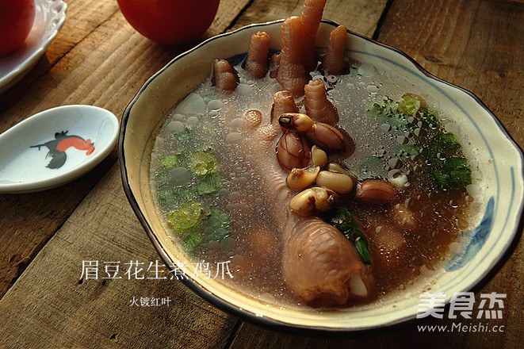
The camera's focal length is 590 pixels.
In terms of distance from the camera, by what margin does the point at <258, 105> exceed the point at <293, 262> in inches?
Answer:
2.1
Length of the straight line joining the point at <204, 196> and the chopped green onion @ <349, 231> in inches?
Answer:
2.2
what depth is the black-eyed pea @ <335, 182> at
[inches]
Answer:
8.3
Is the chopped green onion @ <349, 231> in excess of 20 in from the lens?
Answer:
No.
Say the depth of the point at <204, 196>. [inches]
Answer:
8.7
